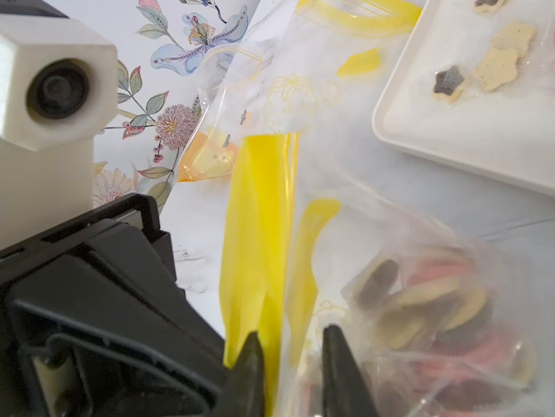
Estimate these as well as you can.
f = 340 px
Camera distance of the surface at [542, 91]? approximately 213 millimeters
In this image, is the white tray at pixel [444, 136] over 200 millimeters away from the camera? True or false? true
Tell me the distance from the viewpoint to the surface at [294, 29]. approximately 511 millimeters
the surface at [452, 231] further from lens than the surface at [183, 406]
True or false? true
Can you see whether the surface at [23, 139] or the surface at [354, 397] is farther from the camera? the surface at [23, 139]
